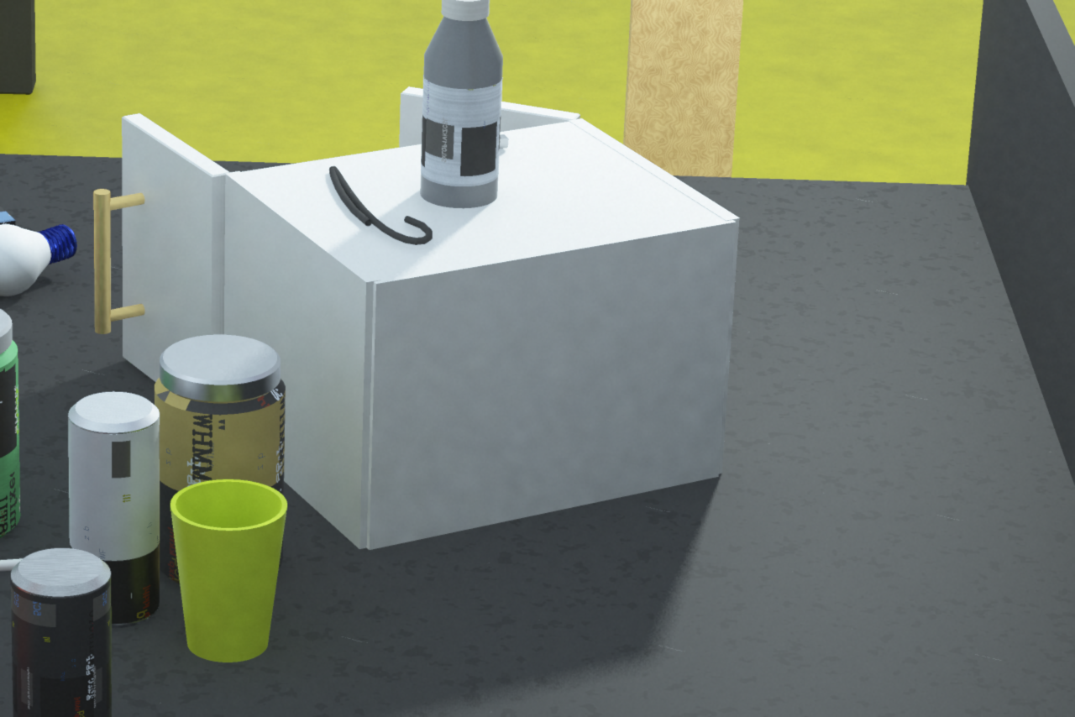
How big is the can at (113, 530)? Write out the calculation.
Actual size: about 14.0 cm
Edges: (113, 392), (113, 627)
Size in pixels = 627 - 392 = 235 px
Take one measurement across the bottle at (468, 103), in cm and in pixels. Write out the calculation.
Actual size: about 4.9 cm
Edges: (422, 102), (500, 105)
Size in pixels = sqrt((500 - 422)^2 + (105 - 102)^2) = 78 px
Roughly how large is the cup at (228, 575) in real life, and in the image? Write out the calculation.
Actual size: about 10.7 cm
Edges: (228, 479), (228, 662)
Size in pixels = 662 - 479 = 183 px
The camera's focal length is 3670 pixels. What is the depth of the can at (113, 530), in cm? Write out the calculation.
Depth = focal length * actual size / size in pixels = 3670 * 14.0 / 235 = 218.6 cm
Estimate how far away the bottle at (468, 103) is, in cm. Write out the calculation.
Depth = focal length * actual size / size in pixels = 3670 * 4.9 / 78 = 230.6 cm
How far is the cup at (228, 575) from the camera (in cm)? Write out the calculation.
Depth = focal length * actual size / size in pixels = 3670 * 10.7 / 183 = 214.6 cm
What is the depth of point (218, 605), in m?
2.13
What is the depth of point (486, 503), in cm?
232.3
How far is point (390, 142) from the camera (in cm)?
486.2
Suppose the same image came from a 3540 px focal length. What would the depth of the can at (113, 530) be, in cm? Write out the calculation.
Depth = focal length * actual size / size in pixels = 3540 * 14.0 / 235 = 210.9 cm
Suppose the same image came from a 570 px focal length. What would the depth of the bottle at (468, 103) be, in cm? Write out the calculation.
Depth = focal length * actual size / size in pixels = 570 * 4.9 / 78 = 35.8 cm
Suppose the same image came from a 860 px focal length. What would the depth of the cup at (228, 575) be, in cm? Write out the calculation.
Depth = focal length * actual size / size in pixels = 860 * 10.7 / 183 = 50.3 cm
